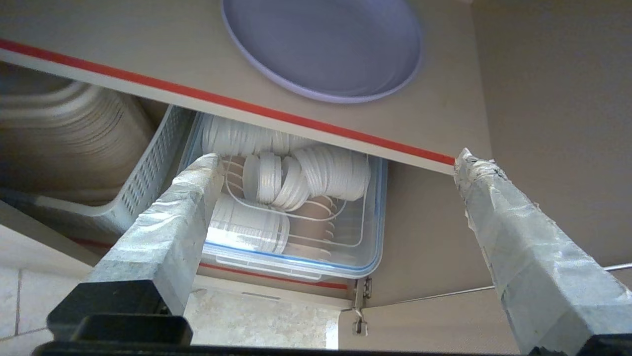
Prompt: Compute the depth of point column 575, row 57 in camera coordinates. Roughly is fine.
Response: The depth is 25 centimeters.

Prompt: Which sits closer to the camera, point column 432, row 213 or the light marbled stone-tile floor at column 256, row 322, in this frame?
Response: That's point column 432, row 213.

